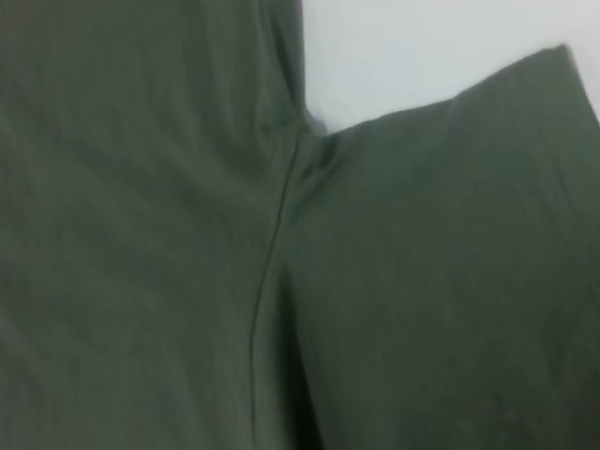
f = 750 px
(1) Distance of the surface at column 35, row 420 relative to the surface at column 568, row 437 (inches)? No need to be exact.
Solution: roughly 8 in
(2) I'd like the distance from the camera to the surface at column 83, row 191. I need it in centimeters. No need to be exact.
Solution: roughly 32 cm
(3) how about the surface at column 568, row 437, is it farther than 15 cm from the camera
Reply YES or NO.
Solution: YES
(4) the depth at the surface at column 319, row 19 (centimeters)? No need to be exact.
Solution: roughly 28 cm
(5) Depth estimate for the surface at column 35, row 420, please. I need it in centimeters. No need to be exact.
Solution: roughly 31 cm
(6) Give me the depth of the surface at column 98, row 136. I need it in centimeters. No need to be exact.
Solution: roughly 32 cm
